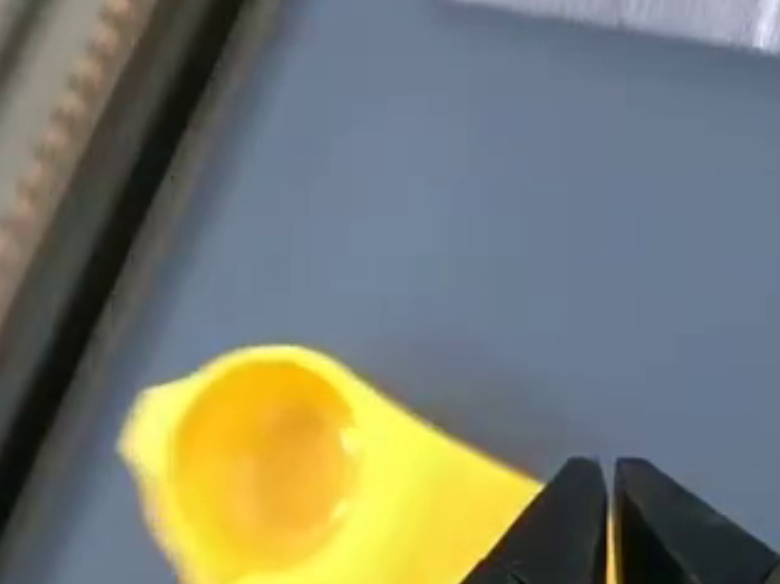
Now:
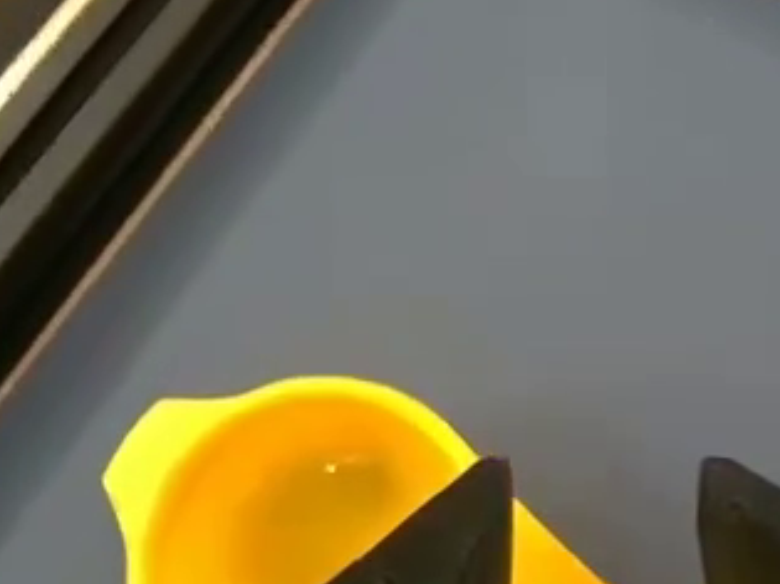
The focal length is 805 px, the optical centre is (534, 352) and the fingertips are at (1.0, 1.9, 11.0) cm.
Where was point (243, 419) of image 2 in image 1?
[211, 389]
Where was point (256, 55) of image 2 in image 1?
[181, 139]
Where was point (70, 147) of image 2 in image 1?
[88, 226]
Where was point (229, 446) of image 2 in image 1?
[206, 410]
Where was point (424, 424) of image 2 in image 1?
[331, 375]
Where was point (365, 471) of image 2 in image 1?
[299, 411]
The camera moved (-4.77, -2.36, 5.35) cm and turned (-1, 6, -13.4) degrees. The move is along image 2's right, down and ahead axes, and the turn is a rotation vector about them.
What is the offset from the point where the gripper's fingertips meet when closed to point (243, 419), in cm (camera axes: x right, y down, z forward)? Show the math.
In image 1: (211, 389)
Lens distortion: small
With the camera's turn undone = (211, 389) rotated by (1, -6, 13.4) degrees = (111, 287)
Shift in x = 111 - 243 = -132 px
Pixels from centre = 111 - 534 = -423 px
Depth = (focal length * move right - pixels from centre * move ahead) / shift = (805 * (-4.77) - (-423) * 5.35) / (-132) = (-3839.85 - (-2263.05)) / (-132) = -1576.8 / (-132) = 11.9 cm
Right of the camera = (x - centre x) * depth / focal length = (243 - 534) * 11.9 / 805 = -4.3 cm
Down from the camera = (y - centre y) * depth / focal length = (419 - 352) * 11.9 / 805 = 1.0 cm
Offset = (right, down, depth) - fingertips = (-4.3, 1.0, 11.9) - (1.0, 1.9, 11.0) = (-5.3, -0.9, 0.9) cm
Between the fingers? no
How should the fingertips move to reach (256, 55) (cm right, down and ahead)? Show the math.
In image 1: (181, 139)
Lens distortion: small
With the camera's turn undone = (181, 139) rotated by (1, -6, 13.4) degrees = (139, 22)
Shift in x = 139 - 256 = -117 px
Pixels from centre = 139 - 534 = -395 px
Depth = (focal length * move right - pixels from centre * move ahead) / shift = (805 * (-4.77) - (-395) * 5.35) / (-117) = (-3839.85 - (-2113.25)) / (-117) = -1726.6 / (-117) = 14.8 cm
Right of the camera = (x - centre x) * depth / focal length = (256 - 534) * 14.8 / 805 = -5.1 cm
Down from the camera = (y - centre y) * depth / focal length = (55 - 352) * 14.8 / 805 = -5.5 cm
Offset = (right, down, depth) - fingertips = (-5.1, -5.5, 14.8) - (1.0, 1.9, 11.0) = (-6.1, -7.4, 3.8) cm
Between the fingers? no
